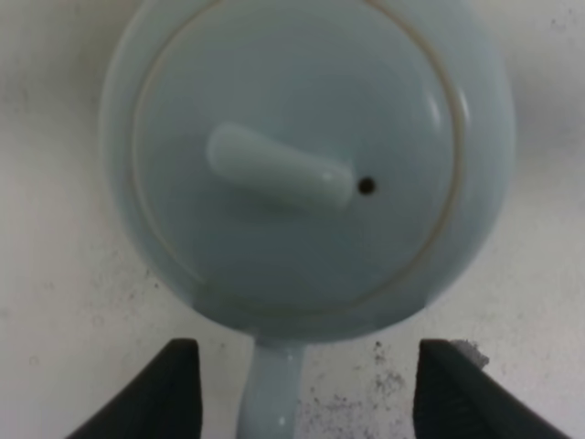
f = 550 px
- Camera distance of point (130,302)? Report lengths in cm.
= 17.2
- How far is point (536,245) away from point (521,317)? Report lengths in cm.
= 2.1
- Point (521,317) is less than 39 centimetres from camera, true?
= yes
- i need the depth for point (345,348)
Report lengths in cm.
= 16.7
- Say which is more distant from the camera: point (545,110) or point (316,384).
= point (316,384)
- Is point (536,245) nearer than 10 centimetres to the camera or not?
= no
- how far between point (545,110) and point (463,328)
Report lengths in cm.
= 6.4
